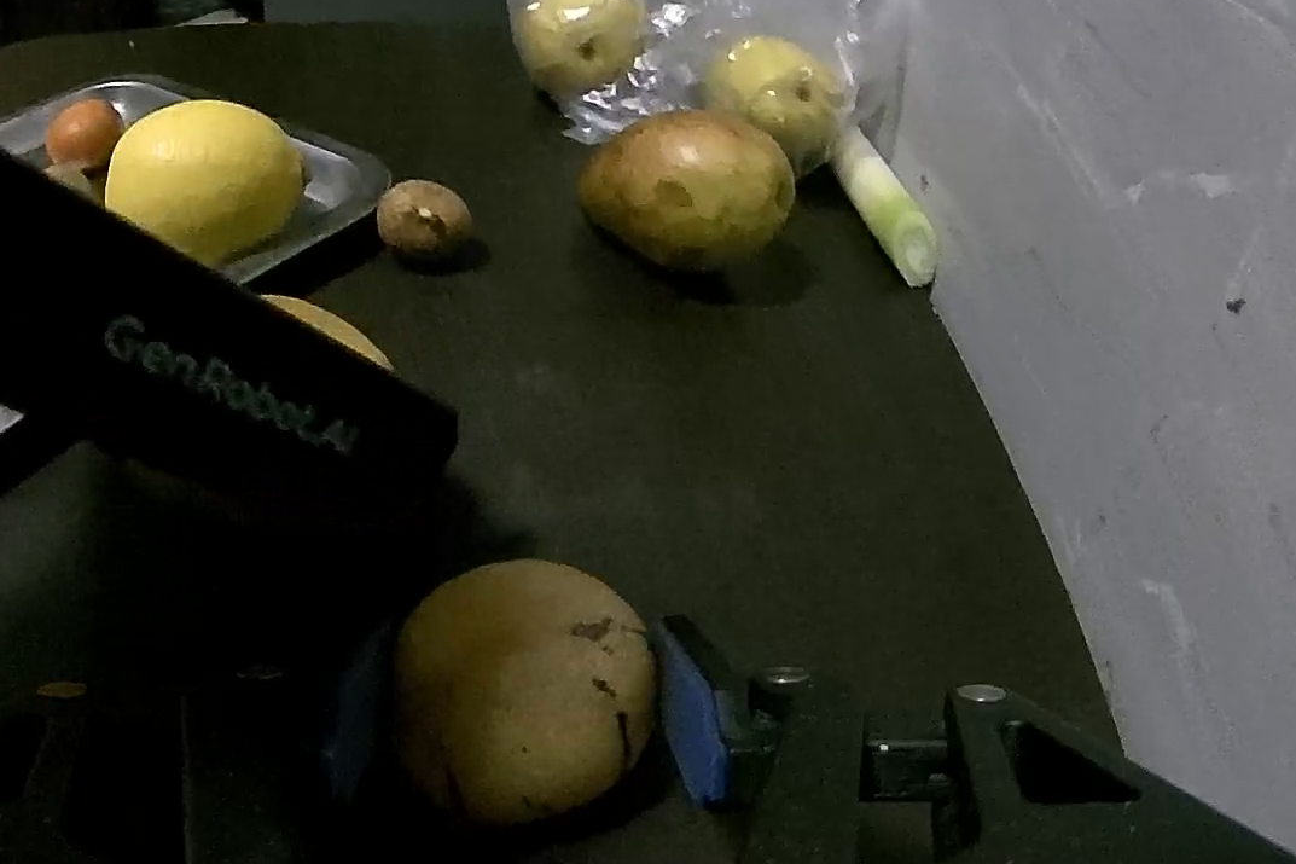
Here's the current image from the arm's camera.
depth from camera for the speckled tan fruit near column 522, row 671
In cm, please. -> ~12.4 centimeters
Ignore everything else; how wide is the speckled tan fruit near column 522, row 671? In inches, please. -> ~1.5 inches
